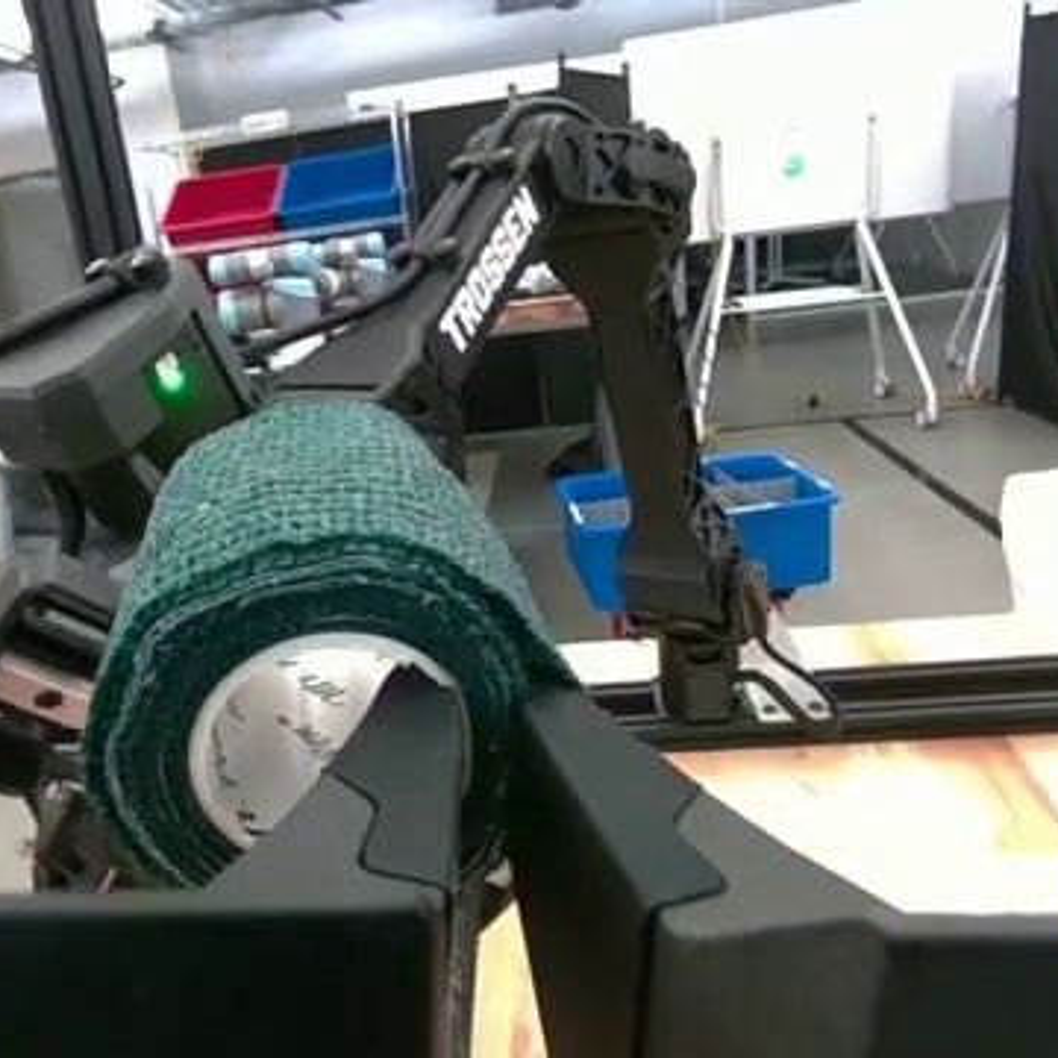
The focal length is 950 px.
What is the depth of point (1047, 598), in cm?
161.2
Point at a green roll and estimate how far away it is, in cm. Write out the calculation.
Pixel: (321, 539)
Edge pixels: (109, 651), (546, 628)
Apparent size = √((546 - 109)² + (651 - 628)²) = 438 px
Real size ≈ 4.5 cm
Depth = focal length · real size / apparent size = 950 · 4.5 / 438 = 9.8 cm
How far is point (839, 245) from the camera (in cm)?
437.4
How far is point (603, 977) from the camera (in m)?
0.068
